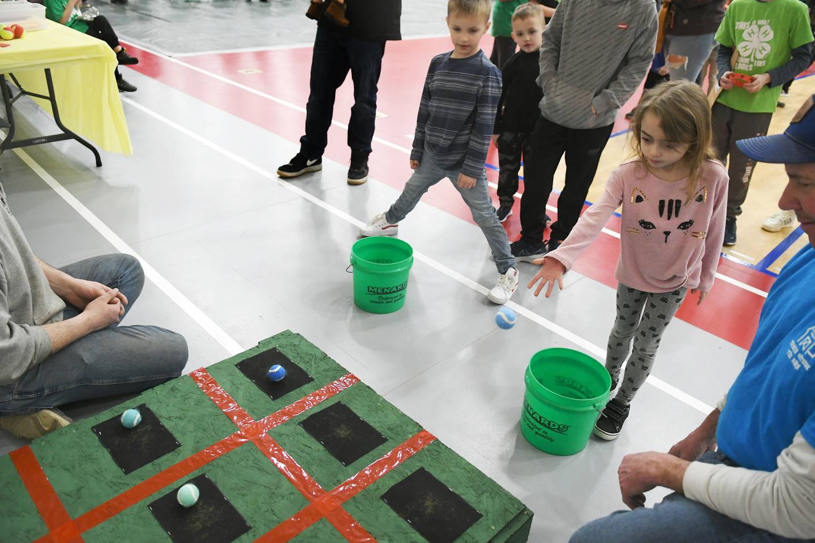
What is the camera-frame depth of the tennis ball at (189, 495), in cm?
188.0
